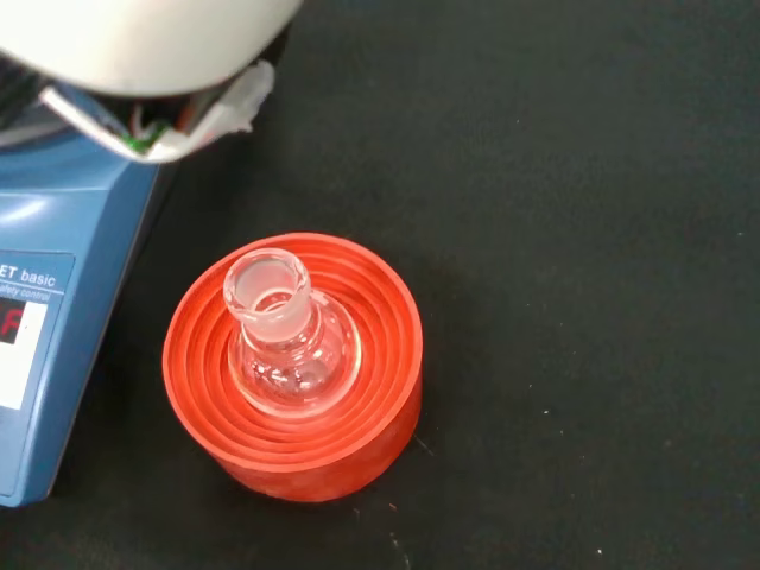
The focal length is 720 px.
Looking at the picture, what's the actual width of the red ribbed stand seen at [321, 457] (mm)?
102 millimeters
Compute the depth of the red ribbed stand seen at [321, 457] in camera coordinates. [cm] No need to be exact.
25 centimeters
